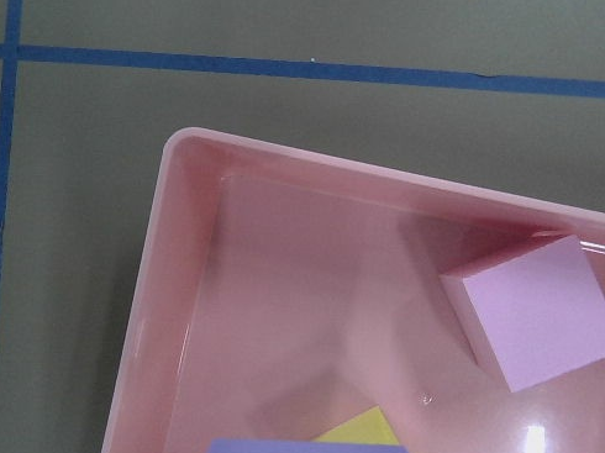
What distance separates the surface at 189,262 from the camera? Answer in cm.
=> Approximately 32.8cm.
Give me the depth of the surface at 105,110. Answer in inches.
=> Approximately 14.5in.
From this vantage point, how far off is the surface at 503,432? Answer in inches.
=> About 14.0in.
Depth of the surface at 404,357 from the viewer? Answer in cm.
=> I'd say 35.9cm.
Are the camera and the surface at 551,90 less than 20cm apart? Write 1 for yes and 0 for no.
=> 0
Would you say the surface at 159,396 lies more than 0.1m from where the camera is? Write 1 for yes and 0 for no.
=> 1
